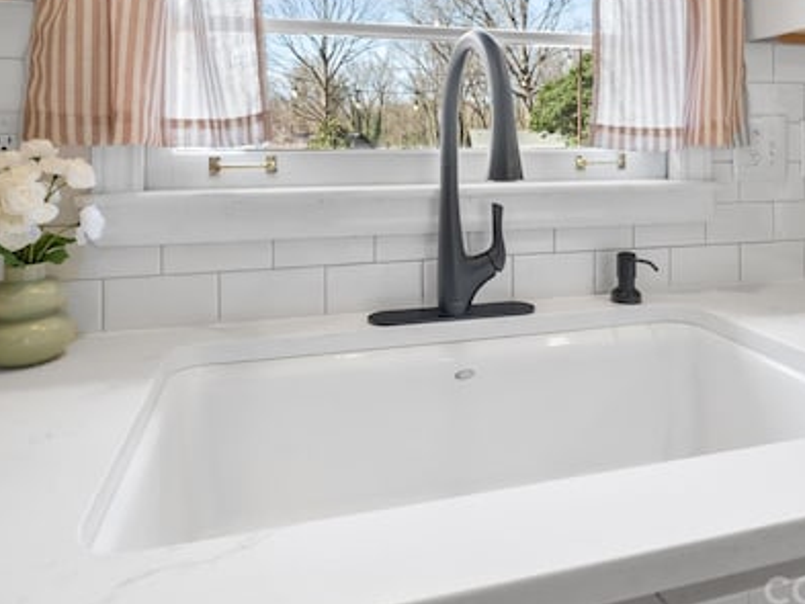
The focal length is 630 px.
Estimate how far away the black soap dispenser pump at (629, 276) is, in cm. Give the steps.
Edges: (631, 250), (631, 305)
Real size ≈ 10.3 cm
Size in pixels = 305 - 250 = 55 px
Depth = focal length · real size / size in pixels = 630 · 10.3 / 55 = 118.0 cm
